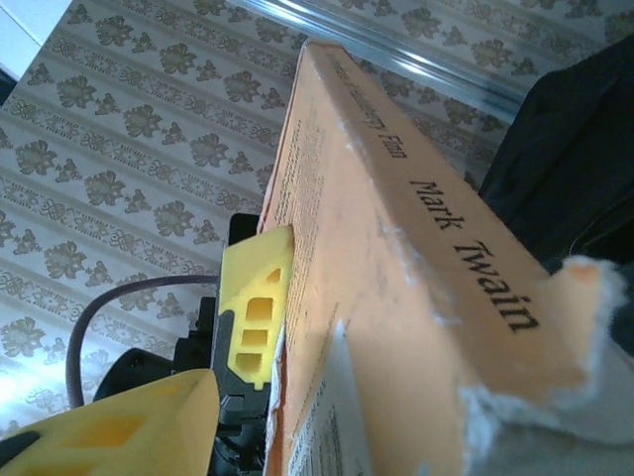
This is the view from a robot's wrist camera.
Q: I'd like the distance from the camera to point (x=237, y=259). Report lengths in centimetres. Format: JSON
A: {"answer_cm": 16.0}
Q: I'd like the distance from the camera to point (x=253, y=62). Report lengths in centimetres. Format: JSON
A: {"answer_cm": 74.6}
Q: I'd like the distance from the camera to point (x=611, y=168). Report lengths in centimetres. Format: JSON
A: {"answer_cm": 30.9}
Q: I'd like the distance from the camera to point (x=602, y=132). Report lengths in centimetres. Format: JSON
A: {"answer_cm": 33.9}
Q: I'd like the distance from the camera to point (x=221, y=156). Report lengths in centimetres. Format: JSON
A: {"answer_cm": 71.2}
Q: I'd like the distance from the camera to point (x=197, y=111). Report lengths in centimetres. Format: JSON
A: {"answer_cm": 72.3}
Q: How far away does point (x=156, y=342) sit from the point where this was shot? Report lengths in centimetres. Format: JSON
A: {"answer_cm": 65.3}
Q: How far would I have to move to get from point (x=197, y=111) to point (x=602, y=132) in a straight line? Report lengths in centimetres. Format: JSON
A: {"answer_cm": 63.1}
